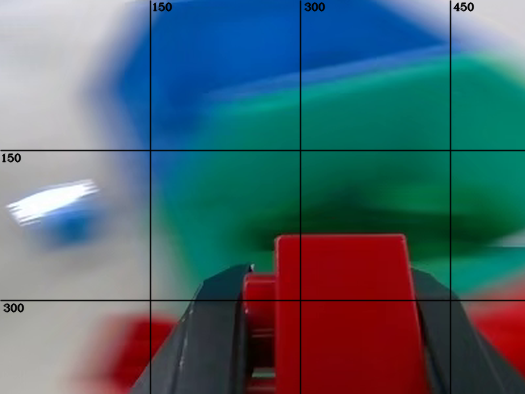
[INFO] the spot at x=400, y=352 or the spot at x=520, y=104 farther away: The spot at x=520, y=104
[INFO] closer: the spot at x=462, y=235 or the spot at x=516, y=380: The spot at x=516, y=380
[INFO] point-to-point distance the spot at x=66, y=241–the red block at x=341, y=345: 10 in
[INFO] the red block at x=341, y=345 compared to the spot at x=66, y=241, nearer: The red block at x=341, y=345
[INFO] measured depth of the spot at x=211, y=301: 3 in
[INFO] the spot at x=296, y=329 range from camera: 3 in
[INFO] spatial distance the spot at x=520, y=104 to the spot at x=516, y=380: 9 in
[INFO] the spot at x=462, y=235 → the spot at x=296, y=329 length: 8 in
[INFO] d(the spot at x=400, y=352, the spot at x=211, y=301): 1 in
